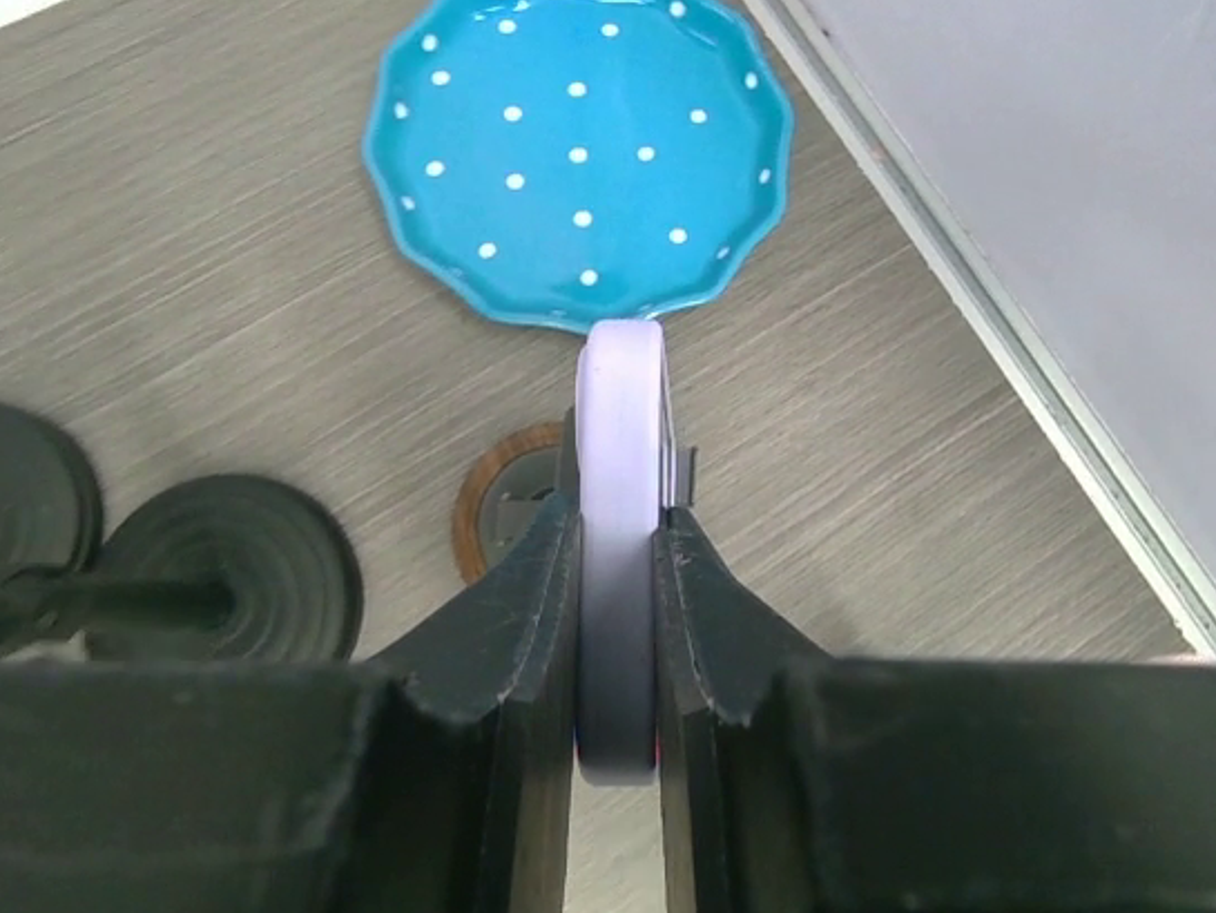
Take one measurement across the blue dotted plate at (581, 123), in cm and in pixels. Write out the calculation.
Real size ≈ 19.3 cm
Opposite edges: (381, 200), (777, 81)
Size in pixels = √((777 - 381)² + (200 - 81)²) = 413 px
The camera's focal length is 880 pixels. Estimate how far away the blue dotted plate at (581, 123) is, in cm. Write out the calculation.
Distance = focal length · real size / size in pixels = 880 · 19.3 / 413 = 41.1 cm
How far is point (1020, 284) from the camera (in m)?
0.446
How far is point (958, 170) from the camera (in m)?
0.446
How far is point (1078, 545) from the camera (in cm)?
40.1
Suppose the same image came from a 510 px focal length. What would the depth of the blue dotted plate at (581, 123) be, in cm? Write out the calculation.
Distance = focal length · real size / size in pixels = 510 · 19.3 / 413 = 23.8 cm
